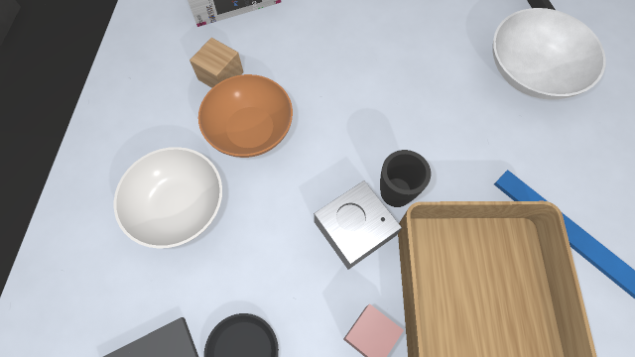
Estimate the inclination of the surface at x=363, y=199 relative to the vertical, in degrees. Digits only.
89
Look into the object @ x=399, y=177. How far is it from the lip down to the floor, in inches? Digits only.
2
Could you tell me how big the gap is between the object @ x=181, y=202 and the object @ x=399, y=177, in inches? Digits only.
7
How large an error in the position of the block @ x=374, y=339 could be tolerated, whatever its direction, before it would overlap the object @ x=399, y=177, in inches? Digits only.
4
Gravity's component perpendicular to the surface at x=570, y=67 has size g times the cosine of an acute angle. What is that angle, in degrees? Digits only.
36
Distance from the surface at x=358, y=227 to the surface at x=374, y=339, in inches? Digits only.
5
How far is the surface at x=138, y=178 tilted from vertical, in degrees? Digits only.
34
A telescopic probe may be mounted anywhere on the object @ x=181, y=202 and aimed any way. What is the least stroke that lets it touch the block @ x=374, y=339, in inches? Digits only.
7
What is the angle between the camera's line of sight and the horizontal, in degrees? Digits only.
67
